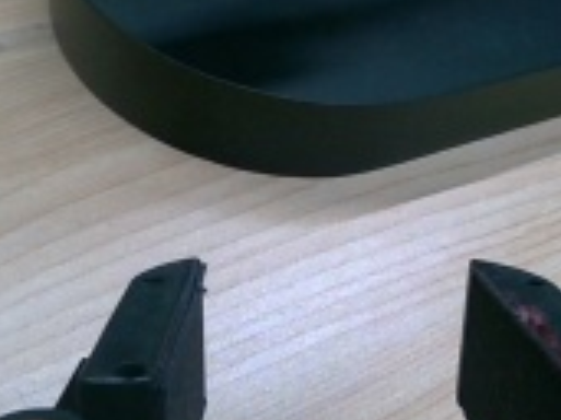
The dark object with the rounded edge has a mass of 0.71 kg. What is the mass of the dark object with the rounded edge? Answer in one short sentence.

Its mass is 0.71 kg.

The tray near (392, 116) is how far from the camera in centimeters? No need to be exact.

20

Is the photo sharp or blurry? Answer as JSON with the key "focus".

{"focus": "blurry"}

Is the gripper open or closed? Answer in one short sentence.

The gripper is open.

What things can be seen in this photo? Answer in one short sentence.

A dark tray-like object with a rounded edge, a light wooden surface and two black gripper fingers are in view.

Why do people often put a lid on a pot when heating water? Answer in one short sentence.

A lid keeps the heat in, so the water boils sooner.

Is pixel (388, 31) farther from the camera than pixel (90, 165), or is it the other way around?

pixel (388, 31)

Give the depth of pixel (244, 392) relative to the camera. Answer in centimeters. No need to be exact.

17

